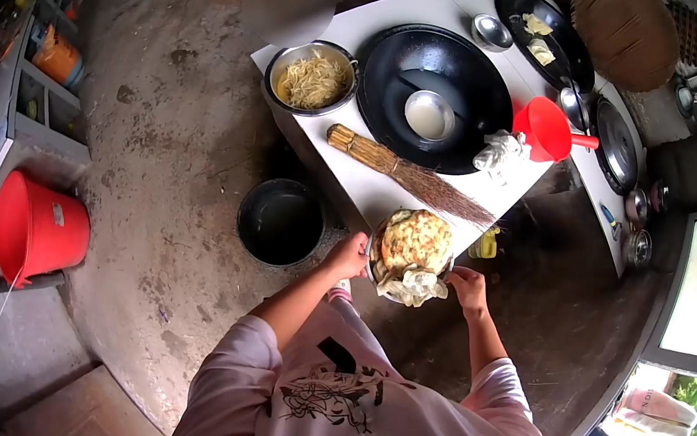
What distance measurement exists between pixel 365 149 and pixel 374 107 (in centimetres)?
12.8

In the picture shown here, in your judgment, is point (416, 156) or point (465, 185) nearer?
point (465, 185)

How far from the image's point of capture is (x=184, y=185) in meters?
1.227

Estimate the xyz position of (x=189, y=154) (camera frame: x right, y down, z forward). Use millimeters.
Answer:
(-802, -322, 1241)

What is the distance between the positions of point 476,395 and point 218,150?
4.522 ft

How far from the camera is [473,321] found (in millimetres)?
446

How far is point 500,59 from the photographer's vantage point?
65.5 centimetres

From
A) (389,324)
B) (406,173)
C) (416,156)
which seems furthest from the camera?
(389,324)

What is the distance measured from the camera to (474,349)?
418mm

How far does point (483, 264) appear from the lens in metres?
1.422

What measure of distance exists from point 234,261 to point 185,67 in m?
1.119

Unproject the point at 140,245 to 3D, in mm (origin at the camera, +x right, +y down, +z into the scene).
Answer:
(-1076, 139, 1164)

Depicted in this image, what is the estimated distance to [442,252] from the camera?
20.00 inches

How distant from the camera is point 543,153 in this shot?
56.8 centimetres

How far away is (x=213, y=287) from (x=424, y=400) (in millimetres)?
1192

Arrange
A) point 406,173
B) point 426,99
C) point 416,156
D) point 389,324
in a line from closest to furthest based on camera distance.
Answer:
1. point 406,173
2. point 426,99
3. point 416,156
4. point 389,324

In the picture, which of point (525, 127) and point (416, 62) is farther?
point (416, 62)

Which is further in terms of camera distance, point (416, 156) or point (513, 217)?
point (513, 217)

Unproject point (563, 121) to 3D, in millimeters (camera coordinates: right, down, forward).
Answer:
(589, -268, 576)

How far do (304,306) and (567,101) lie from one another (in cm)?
93.5

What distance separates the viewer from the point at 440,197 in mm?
572

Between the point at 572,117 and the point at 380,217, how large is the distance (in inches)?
28.10

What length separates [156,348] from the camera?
1.138m
